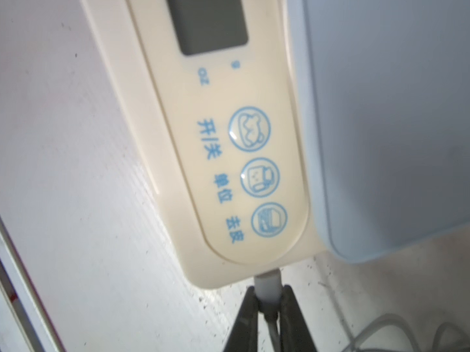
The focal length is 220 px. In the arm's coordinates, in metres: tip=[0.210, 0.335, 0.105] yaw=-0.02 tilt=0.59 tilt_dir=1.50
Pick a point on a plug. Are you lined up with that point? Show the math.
Plug: at (267, 282)
Where the gripper would land: (268, 295)
Gap right in the image ≈ -0.001 m
Gap up in the image ≈ 0.010 m
Image right, in the arm's axes = (cos(yaw), sin(yaw)) = (cos(-0.02), sin(-0.02)) = (1.000, -0.020)
Image up, in the arm's axes = (-sin(yaw), cos(yaw)) = (0.020, 1.000)
Move = gap right × image right + gap up × image up = -0.001 × (1.000, -0.020) + 0.010 × (0.020, 1.000) = (-0.001, 0.010) m
Target = tip + move = (0.210, 0.335) + (-0.001, 0.010) = (0.209, 0.345) m
Length of the move = √((-0.001)² + 0.010²) = 0.010 m
Lined up (within 0.02 m)? 0.010 < 0.02, so yes
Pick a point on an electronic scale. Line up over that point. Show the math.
Electronic scale: at (244, 154)
Where the gripper would land: (268, 295)
Gap right in the image ≈ -0.009 m
Gap up in the image ≈ 0.051 m
Image right, in the arm's axes = (cos(yaw), sin(yaw)) = (cos(-0.02), sin(-0.02)) = (1.000, -0.020)
Image up, in the arm's axes = (-sin(yaw), cos(yaw)) = (0.020, 1.000)
Move = gap right × image right + gap up × image up = -0.009 × (1.000, -0.020) + 0.051 × (0.020, 1.000) = (-0.008, 0.051) m
Target = tip + move = (0.210, 0.335) + (-0.008, 0.051) = (0.202, 0.386) m
Length of the move = √((-0.008)² + 0.051²) = 0.052 m
Lined up before the move (within 0.02 m)? 0.052 ≥ 0.02, so no
